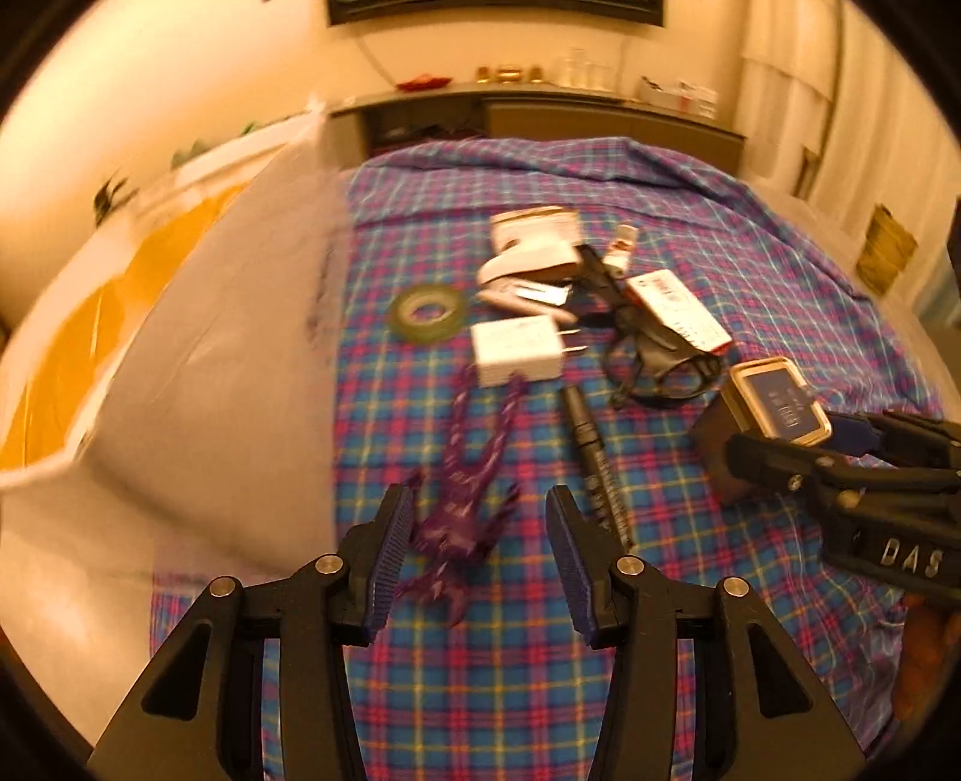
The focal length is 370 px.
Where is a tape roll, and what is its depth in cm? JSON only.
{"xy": [438, 326], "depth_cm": 21.1}
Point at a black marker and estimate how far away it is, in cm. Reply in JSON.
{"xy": [608, 508], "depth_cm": 13.8}
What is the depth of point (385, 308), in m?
0.232
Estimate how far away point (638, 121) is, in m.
1.041
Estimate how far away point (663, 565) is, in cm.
13.0
